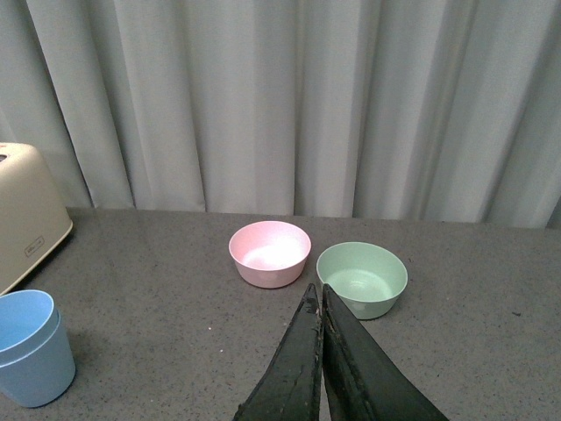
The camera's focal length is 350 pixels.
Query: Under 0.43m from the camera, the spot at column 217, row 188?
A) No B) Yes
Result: A
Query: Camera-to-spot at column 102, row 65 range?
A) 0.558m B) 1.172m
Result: A
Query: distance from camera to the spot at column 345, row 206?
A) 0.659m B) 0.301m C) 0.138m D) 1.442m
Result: A
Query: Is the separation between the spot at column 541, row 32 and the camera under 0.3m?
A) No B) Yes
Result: A
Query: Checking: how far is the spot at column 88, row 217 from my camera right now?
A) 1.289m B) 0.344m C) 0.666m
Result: C
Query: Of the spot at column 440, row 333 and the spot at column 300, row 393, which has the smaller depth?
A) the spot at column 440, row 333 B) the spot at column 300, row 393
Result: B
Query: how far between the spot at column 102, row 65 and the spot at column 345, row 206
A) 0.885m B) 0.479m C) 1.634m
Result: B
